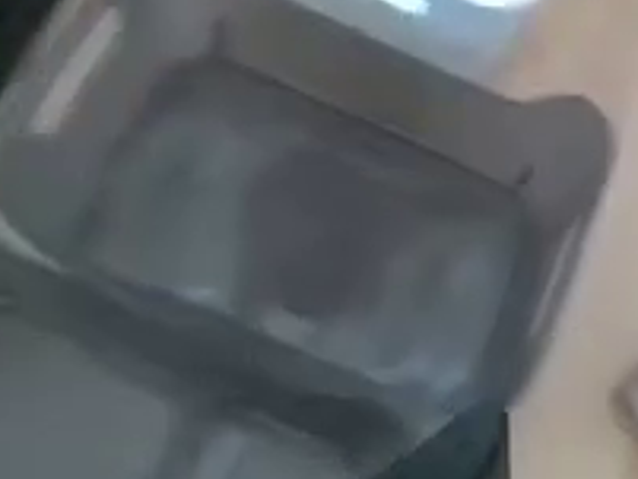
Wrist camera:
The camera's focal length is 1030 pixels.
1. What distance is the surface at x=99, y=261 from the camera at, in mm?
441 millimetres.
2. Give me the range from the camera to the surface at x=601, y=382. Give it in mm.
434 millimetres.
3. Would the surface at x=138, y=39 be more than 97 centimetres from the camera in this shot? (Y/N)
N.
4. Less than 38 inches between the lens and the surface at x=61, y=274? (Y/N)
Y.
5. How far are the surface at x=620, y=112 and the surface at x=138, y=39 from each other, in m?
0.219 metres.
